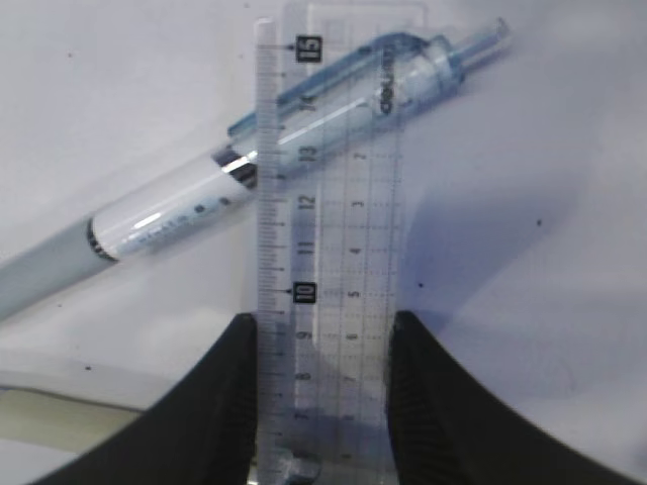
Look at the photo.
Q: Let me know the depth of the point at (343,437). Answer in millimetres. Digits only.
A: 119
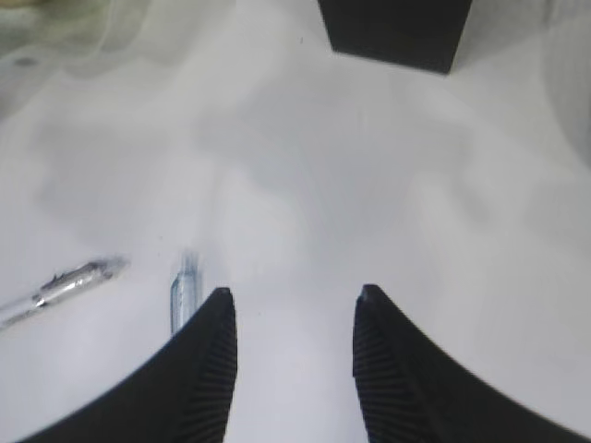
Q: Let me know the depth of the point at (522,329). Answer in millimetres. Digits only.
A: 241
